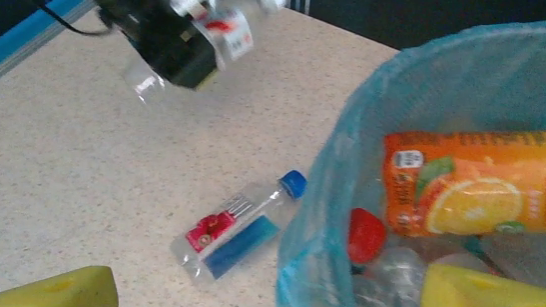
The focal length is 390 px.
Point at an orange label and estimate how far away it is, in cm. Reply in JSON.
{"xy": [456, 183], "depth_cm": 21.3}
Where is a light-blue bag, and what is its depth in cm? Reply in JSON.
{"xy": [507, 76], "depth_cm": 24.1}
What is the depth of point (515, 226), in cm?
21.3
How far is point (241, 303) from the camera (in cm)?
41.4
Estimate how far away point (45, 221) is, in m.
0.479
